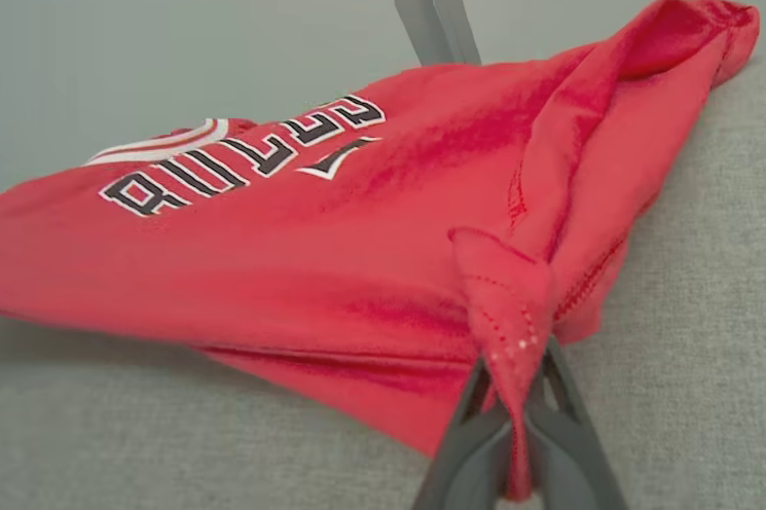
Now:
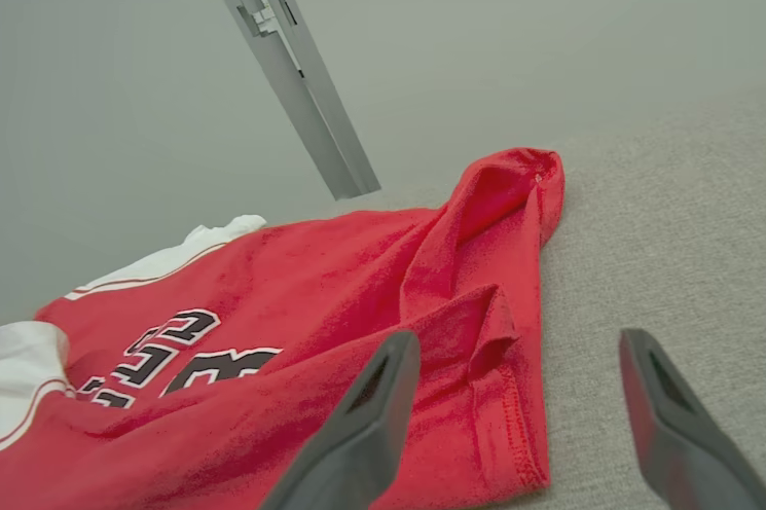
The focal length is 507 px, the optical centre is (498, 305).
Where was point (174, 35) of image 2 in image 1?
out of view
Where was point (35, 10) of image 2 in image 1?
out of view
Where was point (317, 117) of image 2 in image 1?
out of view
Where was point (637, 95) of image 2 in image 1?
out of view
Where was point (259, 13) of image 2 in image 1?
out of view
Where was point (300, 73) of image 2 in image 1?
out of view
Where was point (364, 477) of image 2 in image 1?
on the gripper
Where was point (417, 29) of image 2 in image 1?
out of view
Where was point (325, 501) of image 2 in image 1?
on the gripper
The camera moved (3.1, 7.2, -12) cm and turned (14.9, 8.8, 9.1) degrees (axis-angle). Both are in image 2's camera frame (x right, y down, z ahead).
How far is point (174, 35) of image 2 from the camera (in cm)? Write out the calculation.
Match in image 1: out of view, so can't triangulate
Estimated depth ≈ 60.9 cm
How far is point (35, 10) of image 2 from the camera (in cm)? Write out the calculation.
Match in image 1: out of view, so can't triangulate
Estimated depth ≈ 57.8 cm
